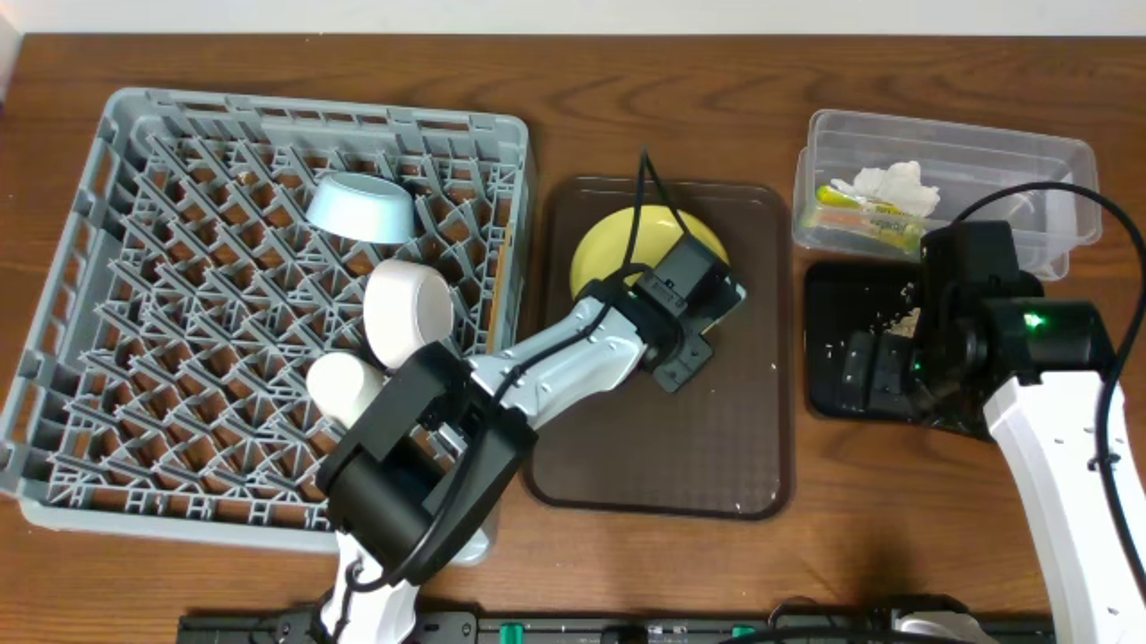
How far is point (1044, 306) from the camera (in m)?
0.51
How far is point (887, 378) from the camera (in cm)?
67.6
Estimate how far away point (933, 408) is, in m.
0.64
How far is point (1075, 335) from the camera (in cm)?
49.2
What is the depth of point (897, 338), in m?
0.68
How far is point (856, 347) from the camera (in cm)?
70.5
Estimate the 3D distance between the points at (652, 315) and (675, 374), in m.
0.17
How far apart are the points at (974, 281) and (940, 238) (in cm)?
4.8
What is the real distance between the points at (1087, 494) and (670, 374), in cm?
42.8
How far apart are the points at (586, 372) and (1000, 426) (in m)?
0.27
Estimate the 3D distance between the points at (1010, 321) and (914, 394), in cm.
16.7
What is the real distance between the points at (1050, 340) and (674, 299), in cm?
29.8
